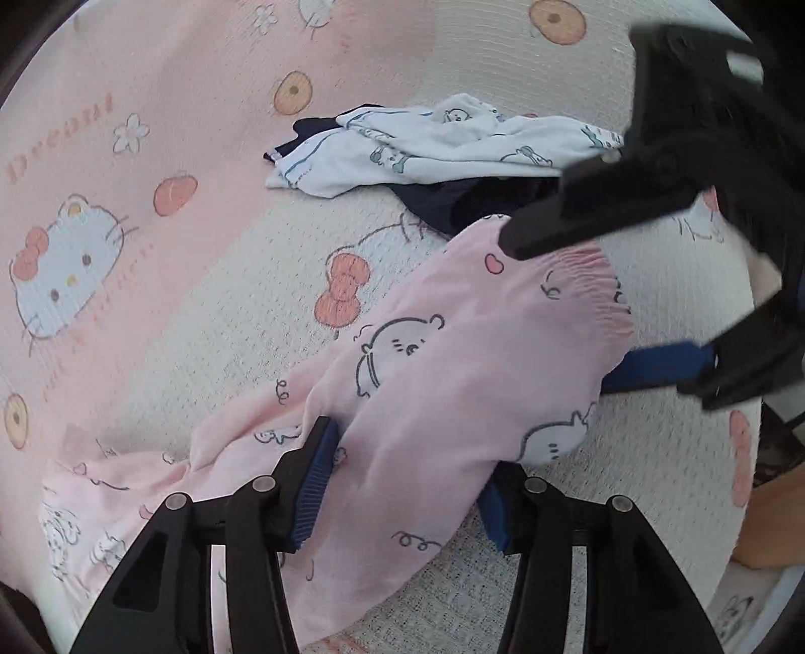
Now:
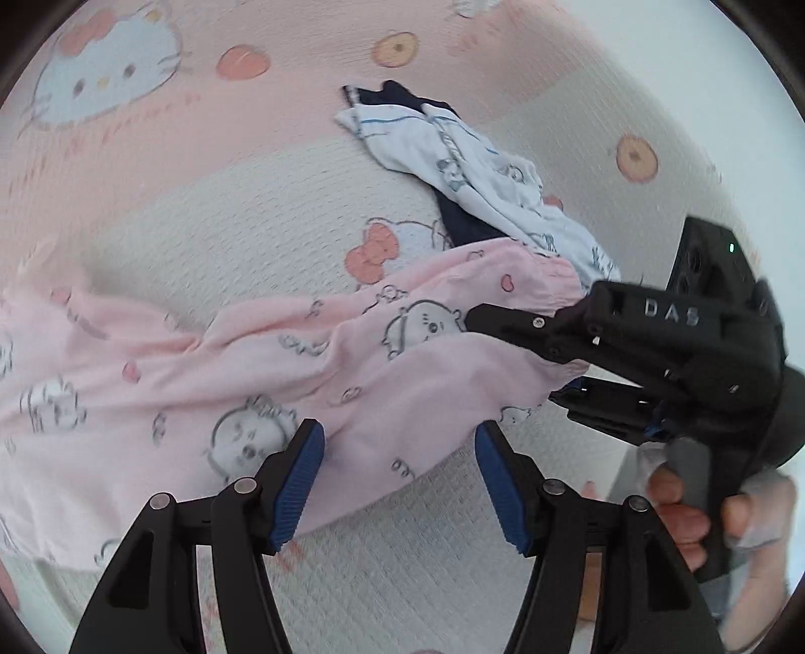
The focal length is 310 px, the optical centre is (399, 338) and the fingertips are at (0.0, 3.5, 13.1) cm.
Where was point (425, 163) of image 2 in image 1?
[360, 167]
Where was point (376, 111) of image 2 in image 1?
[295, 155]
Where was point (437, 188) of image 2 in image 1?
[387, 182]
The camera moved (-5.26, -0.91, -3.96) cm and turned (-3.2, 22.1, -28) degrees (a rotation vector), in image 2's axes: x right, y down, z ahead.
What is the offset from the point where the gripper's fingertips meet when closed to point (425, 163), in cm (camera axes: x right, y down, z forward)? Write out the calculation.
Match in image 1: (360, 167)
Lens distortion: large, but it has little effect on this depth
Corrected for the turn = (360, 167) rotated by (3.2, -22.1, 28) degrees = (333, 102)
Disparity in x = 333 - 425 = -92 px
Pixels from centre = 333 - 399 = -66 px
Depth = (focal length * move right - pixels from centre * move ahead) / disparity = (310 * (-5.26) - (-66) * (-3.96)) / (-92) = (-1630.6 - 261.36) / (-92) = -1891.96 / (-92) = 20.6 cm
Right of the camera ~ 1.9 cm
Down from the camera ~ -13.2 cm
From the fingertips = (right, down, depth) - fingertips = (1.9, -13.2, 20.6) - (0.0, 3.5, 13.1) = (1.9, -16.7, 7.5) cm
Would the fingertips close on that exact spot? no
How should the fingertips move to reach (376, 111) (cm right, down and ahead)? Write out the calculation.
Match in image 1: (295, 155)
Lens distortion: large, but it has little effect on this depth
Corrected for the turn = (295, 155) rotated by (3.2, -22.1, 28) degrees = (269, 31)
Disparity in x = 269 - 376 = -107 px
Pixels from centre = 269 - 399 = -130 px
Depth = (focal length * move right - pixels from centre * move ahead) / disparity = (310 * (-5.26) - (-130) * (-3.96)) / (-107) = (-1630.6 - 514.8) / (-107) = -2145.4 / (-107) = 20.1 cm
Right of the camera ~ -1.9 cm
Down from the camera ~ -18.3 cm
From the fingertips = (right, down, depth) - fingertips = (-1.9, -18.3, 20.1) - (0.0, 3.5, 13.1) = (-1.9, -21.8, 7.0) cm
Would the fingertips close on that exact spot? no
